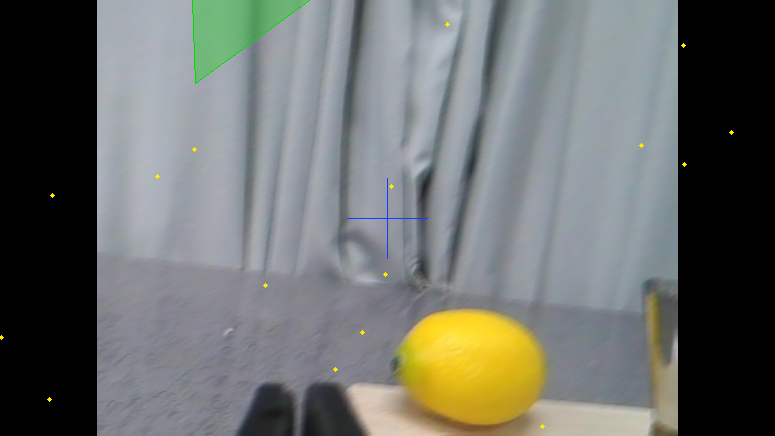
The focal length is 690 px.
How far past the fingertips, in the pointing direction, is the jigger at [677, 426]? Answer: Approximately 148 mm.
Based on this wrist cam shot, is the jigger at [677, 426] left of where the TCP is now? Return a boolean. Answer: False
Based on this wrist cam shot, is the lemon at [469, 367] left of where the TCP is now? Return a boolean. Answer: False
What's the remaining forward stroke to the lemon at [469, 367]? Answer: Approximately 227 mm.
